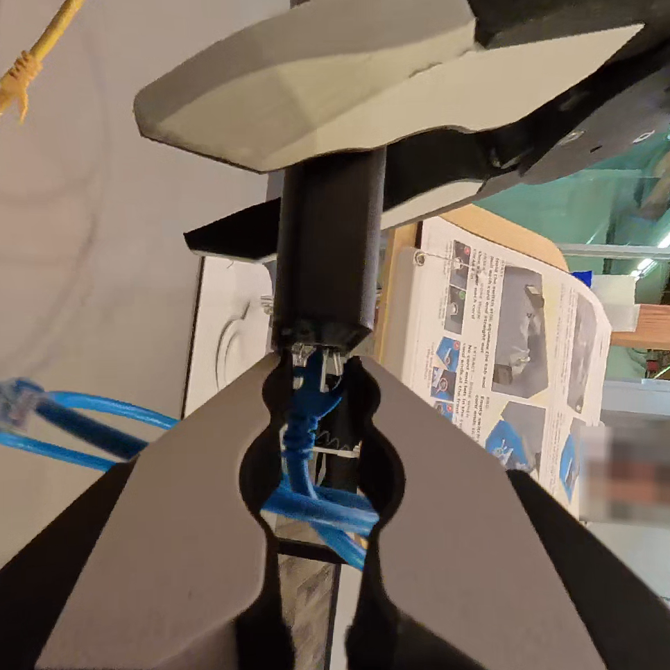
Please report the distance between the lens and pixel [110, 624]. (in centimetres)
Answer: Roughly 6.3 centimetres.
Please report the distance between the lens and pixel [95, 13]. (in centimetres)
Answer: Roughly 34.4 centimetres.
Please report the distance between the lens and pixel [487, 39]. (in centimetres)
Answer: Roughly 9.9 centimetres.
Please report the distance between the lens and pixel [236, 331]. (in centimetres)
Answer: Roughly 53.8 centimetres.
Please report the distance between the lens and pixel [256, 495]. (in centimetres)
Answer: Roughly 9.9 centimetres.
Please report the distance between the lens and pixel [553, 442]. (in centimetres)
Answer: Roughly 57.5 centimetres.
